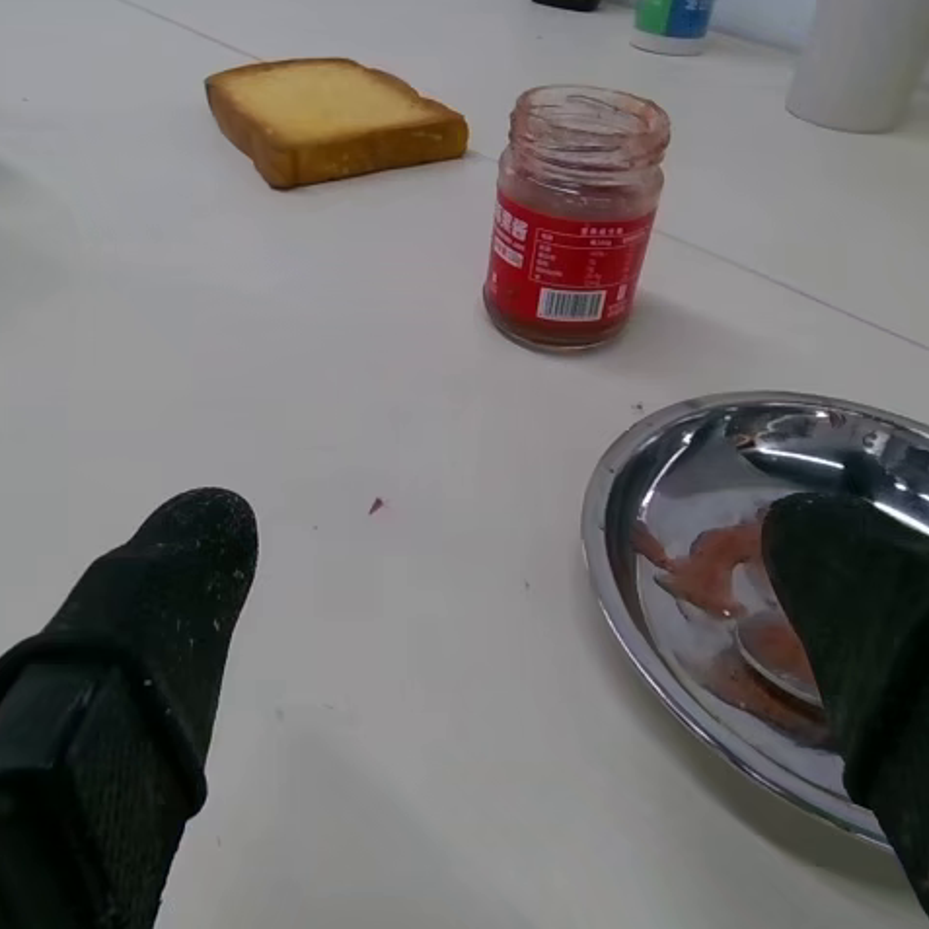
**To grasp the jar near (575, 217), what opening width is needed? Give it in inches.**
2.3 inches

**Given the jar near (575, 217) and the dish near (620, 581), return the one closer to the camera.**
the dish

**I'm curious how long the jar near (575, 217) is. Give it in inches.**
3.6 inches

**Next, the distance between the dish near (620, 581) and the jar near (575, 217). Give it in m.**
0.134 metres

